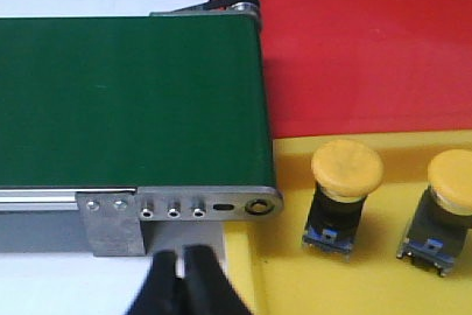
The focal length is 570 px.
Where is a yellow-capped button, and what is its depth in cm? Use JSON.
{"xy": [349, 168], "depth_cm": 30.7}
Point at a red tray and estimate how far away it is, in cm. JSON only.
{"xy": [406, 27], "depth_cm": 49.6}
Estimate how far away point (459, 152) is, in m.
0.313
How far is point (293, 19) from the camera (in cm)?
50.9
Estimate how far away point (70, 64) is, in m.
0.379
